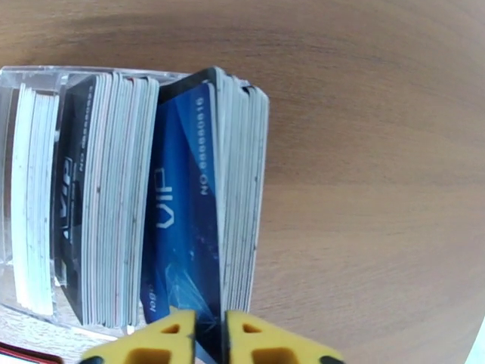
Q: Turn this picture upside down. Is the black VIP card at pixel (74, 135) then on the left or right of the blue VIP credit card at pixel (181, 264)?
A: right
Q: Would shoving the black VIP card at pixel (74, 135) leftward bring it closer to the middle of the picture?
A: no
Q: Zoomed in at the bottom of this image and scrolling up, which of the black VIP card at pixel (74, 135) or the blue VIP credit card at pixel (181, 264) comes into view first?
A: the blue VIP credit card
